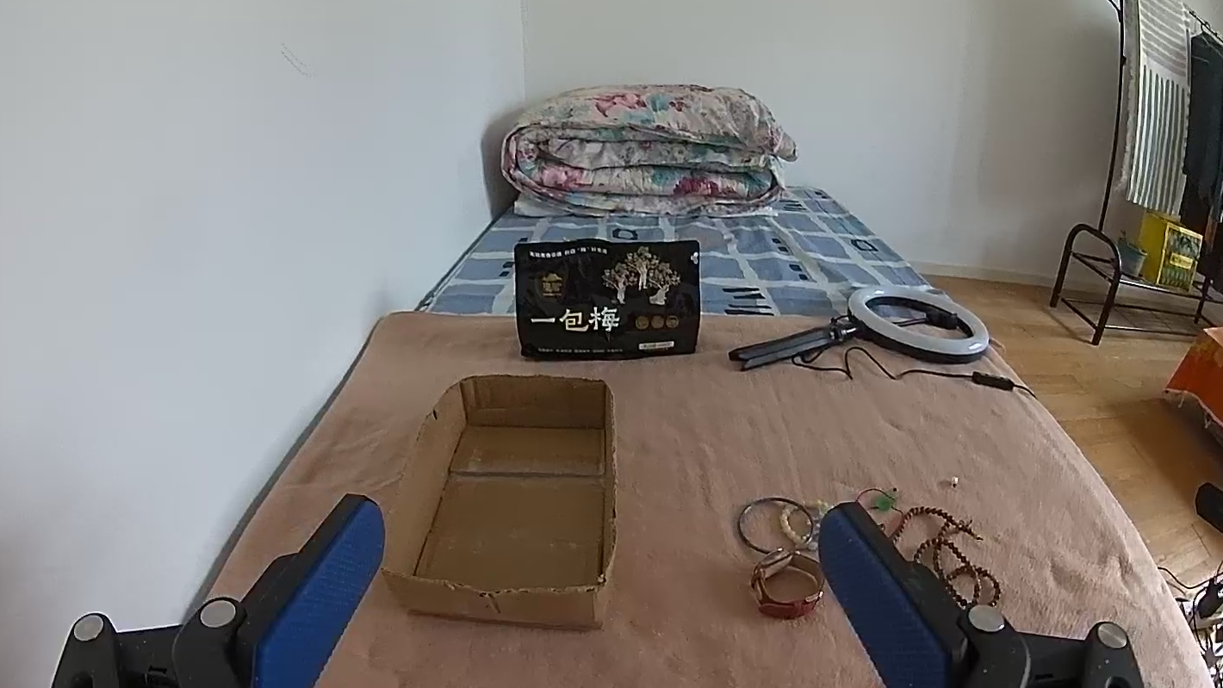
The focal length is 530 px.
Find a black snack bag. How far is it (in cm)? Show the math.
Location: (608, 313)
Endpoints: (515, 299), (700, 296)
Size in pixels = √((700 − 515)² + (299 − 296)²) = 185 px
Real size ≈ 23.2 cm
Distance from the camera = focal length × real size / size in pixels = 530 × 23.2 / 185 = 66.5 cm
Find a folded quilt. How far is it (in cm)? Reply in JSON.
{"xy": [647, 150], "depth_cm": 122.8}
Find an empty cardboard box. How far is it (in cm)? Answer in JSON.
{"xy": [509, 498], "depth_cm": 46.9}
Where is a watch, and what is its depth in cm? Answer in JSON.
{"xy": [789, 580], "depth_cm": 37.9}
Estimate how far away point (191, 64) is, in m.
0.317
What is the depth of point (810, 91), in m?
1.507
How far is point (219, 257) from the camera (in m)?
0.411
